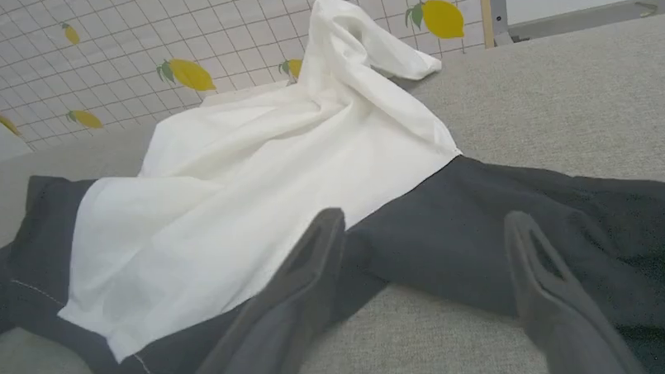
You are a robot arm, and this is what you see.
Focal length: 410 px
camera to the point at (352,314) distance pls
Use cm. 21 cm.
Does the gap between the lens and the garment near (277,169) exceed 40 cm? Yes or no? No.
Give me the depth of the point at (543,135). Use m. 0.25 m.
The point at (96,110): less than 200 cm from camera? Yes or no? Yes.
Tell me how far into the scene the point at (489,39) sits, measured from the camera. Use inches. 33 in.
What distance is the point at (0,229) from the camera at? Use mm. 407 mm.
